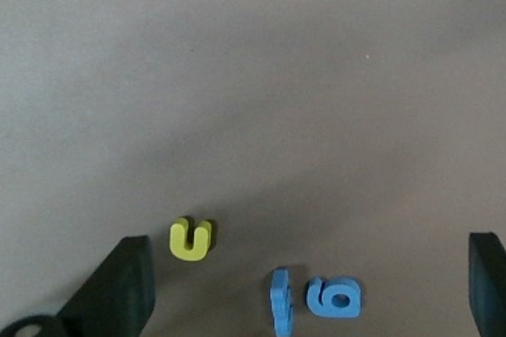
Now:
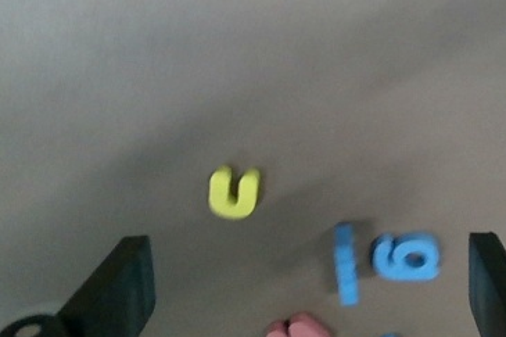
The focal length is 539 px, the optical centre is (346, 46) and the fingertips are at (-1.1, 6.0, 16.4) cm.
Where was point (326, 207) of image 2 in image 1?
[267, 254]
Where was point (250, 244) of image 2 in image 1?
[202, 284]
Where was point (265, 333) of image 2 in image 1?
out of view
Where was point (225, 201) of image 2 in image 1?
[182, 246]
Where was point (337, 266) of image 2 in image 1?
[273, 305]
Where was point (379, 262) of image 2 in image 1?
[310, 302]
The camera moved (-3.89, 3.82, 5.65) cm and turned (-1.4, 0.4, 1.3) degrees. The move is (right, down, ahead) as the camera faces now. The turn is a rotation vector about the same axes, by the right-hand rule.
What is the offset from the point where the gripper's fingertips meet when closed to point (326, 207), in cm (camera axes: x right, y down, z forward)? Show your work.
Same point in image 1: (267, 254)
Lens distortion: small
Without the rotation = (267, 254) rotated by (1.4, -0.4, -1.3) degrees = (268, 241)
Parallax in x = 268 - 326 = -58 px
Pixels from centre = 268 - 346 = -78 px
Depth = (focal length * move right - pixels from centre * move ahead) / parallax = (539 * (-3.89) - (-78) * 5.65) / (-58) = (-2096.71 - (-440.7)) / (-58) = -1656.01 / (-58) = 28.6 cm
Right of the camera = (x - centre x) * depth / focal length = (326 - 346) * 28.6 / 539 = -1.1 cm
Down from the camera = (y - centre y) * depth / focal length = (207 - 46) * 28.6 / 539 = 8.5 cm
Offset = (right, down, depth) - fingertips = (-1.1, 8.5, 28.6) - (-1.1, 6.0, 16.4) = (0.0, 2.5, 12.2) cm
If I closed now, would that point be between the fingertips? no
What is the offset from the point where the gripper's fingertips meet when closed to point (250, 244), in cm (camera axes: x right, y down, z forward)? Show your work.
Same point in image 1: (202, 284)
Lens distortion: small
Without the rotation = (202, 284) rotated by (1.4, -0.4, -1.3) degrees = (205, 272)
Parallax in x = 205 - 250 = -45 px
Pixels from centre = 205 - 346 = -141 px
Depth = (focal length * move right - pixels from centre * move ahead) / parallax = (539 * (-3.89) - (-141) * 5.65) / (-45) = (-2096.71 - (-796.65)) / (-45) = -1300.06 / (-45) = 28.9 cm
Right of the camera = (x - centre x) * depth / focal length = (250 - 346) * 28.9 / 539 = -5.1 cm
Down from the camera = (y - centre y) * depth / focal length = (244 - 46) * 28.9 / 539 = 10.6 cm
Offset = (right, down, depth) - fingertips = (-5.1, 10.6, 28.9) - (-1.1, 6.0, 16.4) = (-4.0, 4.6, 12.5) cm
If I closed now, would that point be between the fingertips? no
